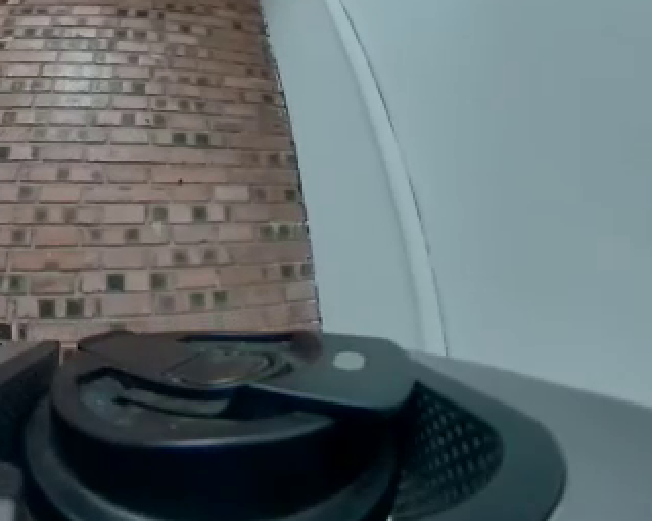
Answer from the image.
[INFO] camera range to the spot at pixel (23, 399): 6.4 centimetres
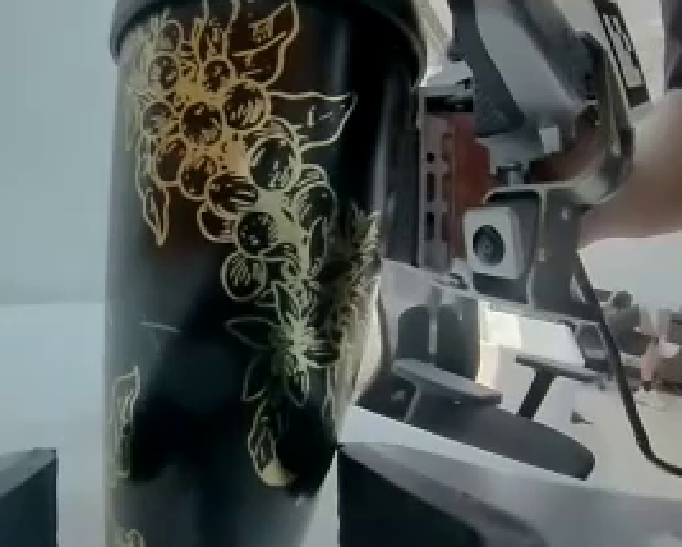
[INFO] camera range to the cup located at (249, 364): 8.3 centimetres
